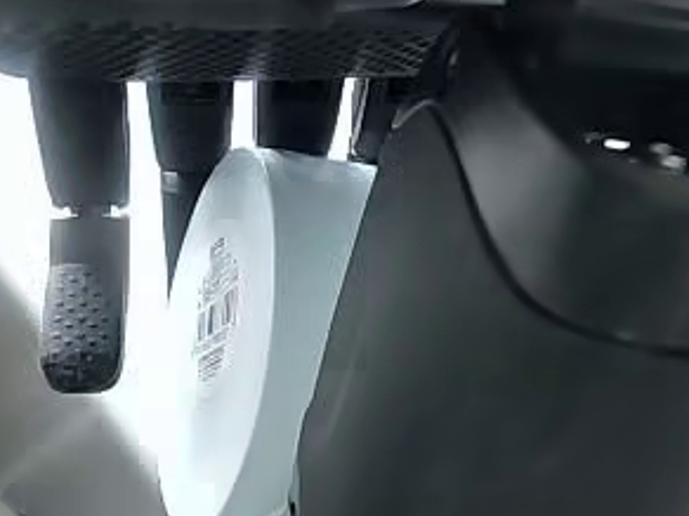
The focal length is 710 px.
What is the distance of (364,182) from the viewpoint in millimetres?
93

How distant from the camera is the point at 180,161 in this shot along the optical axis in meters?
0.141

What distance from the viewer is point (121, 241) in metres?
0.143

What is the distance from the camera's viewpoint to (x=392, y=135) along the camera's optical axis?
6.6 centimetres

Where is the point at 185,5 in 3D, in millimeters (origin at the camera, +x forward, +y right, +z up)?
(60, -14, 22)

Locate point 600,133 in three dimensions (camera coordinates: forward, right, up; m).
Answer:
(0.057, 0.019, 0.010)

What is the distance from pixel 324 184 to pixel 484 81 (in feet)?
0.128

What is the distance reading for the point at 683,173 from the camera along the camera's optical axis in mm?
53

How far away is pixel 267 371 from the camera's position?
0.284 feet

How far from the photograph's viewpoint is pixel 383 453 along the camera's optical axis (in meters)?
0.069

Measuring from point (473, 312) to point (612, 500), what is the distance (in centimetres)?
2.0

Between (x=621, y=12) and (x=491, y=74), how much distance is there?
0.010 metres

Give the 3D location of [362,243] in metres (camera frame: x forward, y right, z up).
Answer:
(0.070, 0.002, 0.001)

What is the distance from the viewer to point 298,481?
3.26 inches

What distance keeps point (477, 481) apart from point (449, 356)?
1.1 cm

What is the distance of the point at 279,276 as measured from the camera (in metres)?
0.088

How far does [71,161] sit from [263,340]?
62 millimetres
